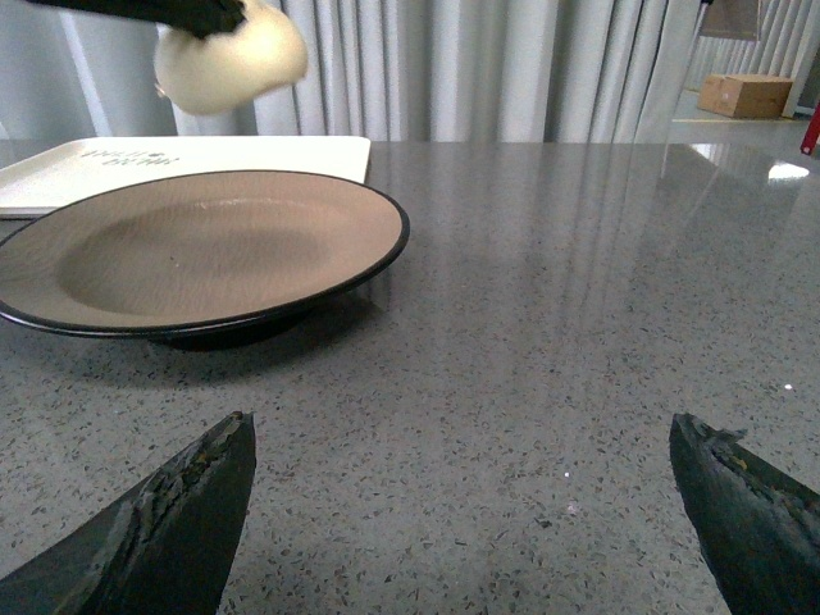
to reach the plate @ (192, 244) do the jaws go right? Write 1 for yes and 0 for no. 0
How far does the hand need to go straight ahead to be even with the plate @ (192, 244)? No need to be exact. Along the tool axis, the plate @ (192, 244) sits beyond the tool tip by 0.25 m.
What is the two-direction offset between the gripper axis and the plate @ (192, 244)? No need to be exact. To line the gripper up with the plate @ (192, 244) in its own frame, it should move 0.16 m left and 0.06 m down.
